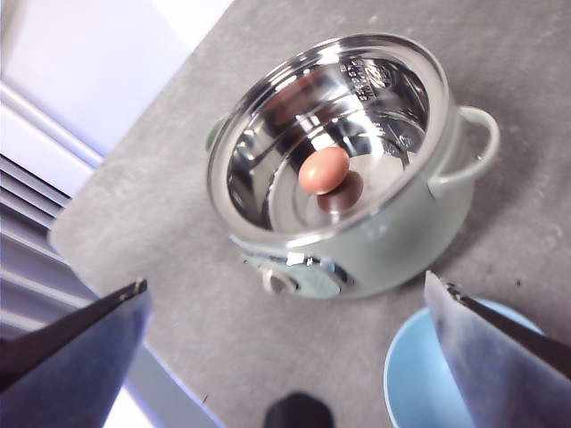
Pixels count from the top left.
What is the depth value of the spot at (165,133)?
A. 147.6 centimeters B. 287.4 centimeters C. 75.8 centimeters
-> C
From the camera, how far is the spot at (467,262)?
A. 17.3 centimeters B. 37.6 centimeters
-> B
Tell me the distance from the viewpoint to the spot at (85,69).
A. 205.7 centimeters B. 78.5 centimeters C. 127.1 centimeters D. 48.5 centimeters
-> C
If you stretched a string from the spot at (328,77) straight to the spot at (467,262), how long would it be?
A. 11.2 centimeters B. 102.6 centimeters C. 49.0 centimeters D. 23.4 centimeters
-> D
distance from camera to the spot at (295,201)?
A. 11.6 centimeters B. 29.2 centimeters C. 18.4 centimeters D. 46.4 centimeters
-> D
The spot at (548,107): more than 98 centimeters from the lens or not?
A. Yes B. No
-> B
